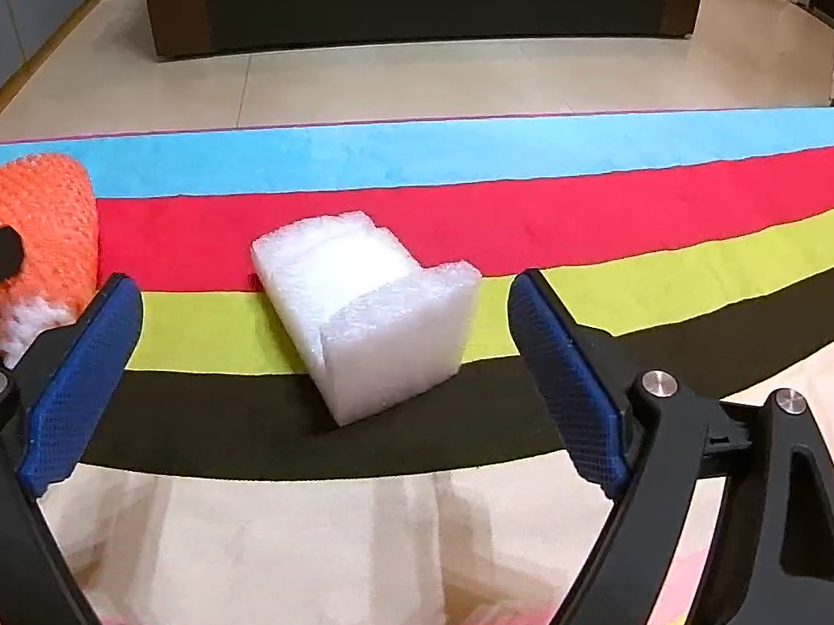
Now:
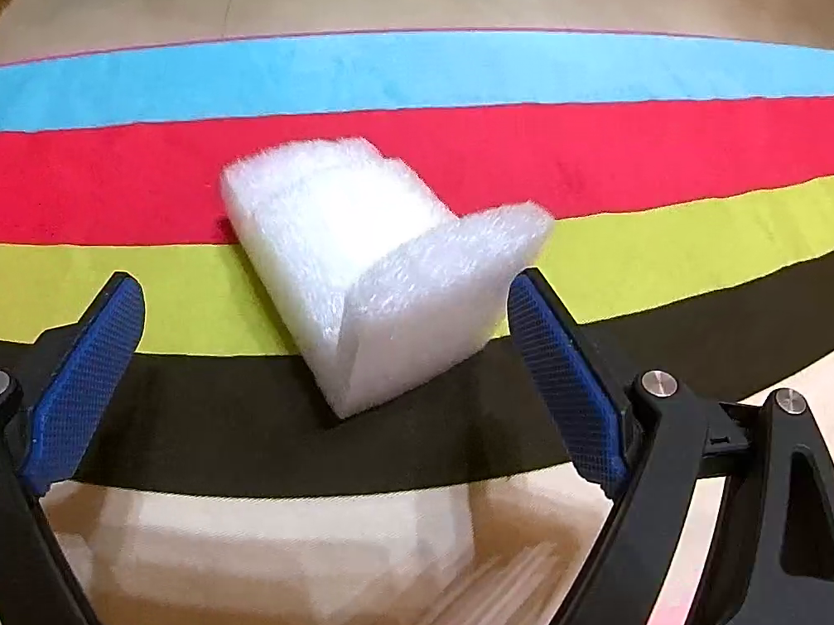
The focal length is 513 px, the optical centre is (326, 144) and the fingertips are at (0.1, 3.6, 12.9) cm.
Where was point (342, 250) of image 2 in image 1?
[342, 288]
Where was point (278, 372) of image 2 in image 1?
[287, 387]
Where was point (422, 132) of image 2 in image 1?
[414, 206]
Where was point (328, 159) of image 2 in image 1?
[333, 230]
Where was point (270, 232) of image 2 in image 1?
[287, 283]
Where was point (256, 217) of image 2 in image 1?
[277, 273]
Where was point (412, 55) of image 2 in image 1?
[411, 142]
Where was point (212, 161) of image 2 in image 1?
[243, 229]
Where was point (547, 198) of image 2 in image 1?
[514, 256]
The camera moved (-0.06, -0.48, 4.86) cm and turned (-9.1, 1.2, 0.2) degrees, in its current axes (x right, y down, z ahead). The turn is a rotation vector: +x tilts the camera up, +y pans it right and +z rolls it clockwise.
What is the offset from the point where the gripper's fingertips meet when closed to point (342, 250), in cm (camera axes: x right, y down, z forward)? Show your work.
Match in image 1: (342, 288)
Lens distortion: too large to triangulate
Depth ~ 12.9 cm
Right of the camera = (x - centre x) * depth / focal length = (342 - 326) * 12.9 / 513 = 0.4 cm
Down from the camera = (y - centre y) * depth / focal length = (250 - 144) * 12.9 / 513 = 2.7 cm
From the fingertips = (right, down, depth) - fingertips = (0.4, 2.7, 12.9) - (0.1, 3.6, 12.9) = (0.3, -0.9, 0.0) cm
Between the fingers? yes
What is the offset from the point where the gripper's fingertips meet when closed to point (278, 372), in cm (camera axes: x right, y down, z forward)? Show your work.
Match in image 1: (287, 387)
Lens distortion: too large to triangulate
Depth ~ 13.9 cm
Right of the camera ~ -1.4 cm
Down from the camera ~ 6.7 cm
From the fingertips = (right, down, depth) - fingertips = (-1.4, 6.7, 13.9) - (0.1, 3.6, 12.9) = (-1.5, 3.1, 1.0) cm
Between the fingers? no
